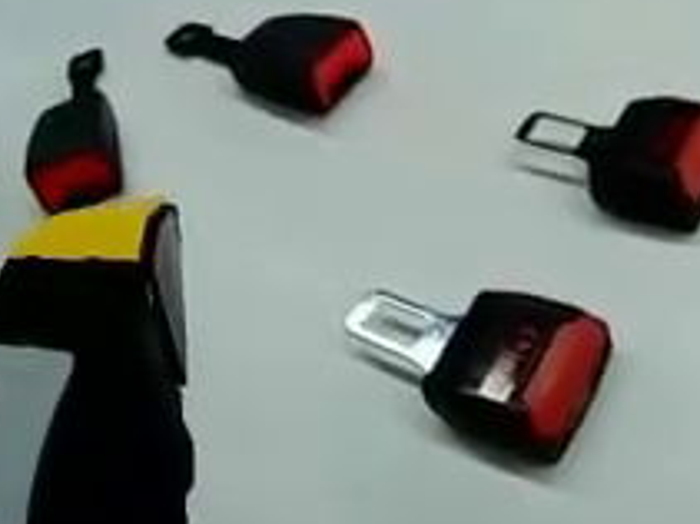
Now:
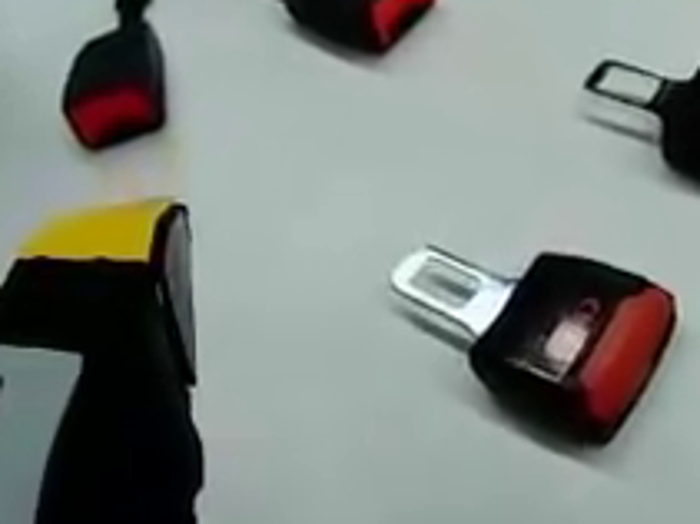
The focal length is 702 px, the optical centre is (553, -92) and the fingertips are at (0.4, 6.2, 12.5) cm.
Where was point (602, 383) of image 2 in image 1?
[545, 405]
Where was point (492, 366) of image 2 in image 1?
[443, 397]
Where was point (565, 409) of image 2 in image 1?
[513, 432]
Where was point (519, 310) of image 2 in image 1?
[463, 343]
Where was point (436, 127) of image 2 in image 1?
[378, 182]
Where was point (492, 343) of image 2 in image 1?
[441, 375]
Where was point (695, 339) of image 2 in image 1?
[632, 364]
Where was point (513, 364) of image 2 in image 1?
[461, 393]
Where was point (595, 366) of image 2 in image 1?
[537, 390]
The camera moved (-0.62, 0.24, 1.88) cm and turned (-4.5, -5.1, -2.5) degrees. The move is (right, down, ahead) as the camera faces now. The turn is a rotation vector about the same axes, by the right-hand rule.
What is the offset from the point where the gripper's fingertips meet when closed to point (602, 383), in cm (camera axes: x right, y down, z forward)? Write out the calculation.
Same point in image 1: (545, 405)
Lens distortion: too large to triangulate
Estimated depth ≈ 15.5 cm
Right of the camera ≈ 1.3 cm
Down from the camera ≈ 12.6 cm
From the fingertips = (right, down, depth) - fingertips = (1.3, 12.6, 15.5) - (0.4, 6.2, 12.5) = (0.9, 6.4, 3.0) cm
Is that point where the fingertips would close? no
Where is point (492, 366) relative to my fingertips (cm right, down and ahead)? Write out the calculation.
Same point in image 1: (443, 397)
Lens distortion: too large to triangulate
Estimated depth ≈ 16.4 cm
Right of the camera ≈ -1.7 cm
Down from the camera ≈ 12.7 cm
From the fingertips = (right, down, depth) - fingertips = (-1.7, 12.7, 16.4) - (0.4, 6.2, 12.5) = (-2.1, 6.5, 3.9) cm
Is that point where the fingertips would close? no
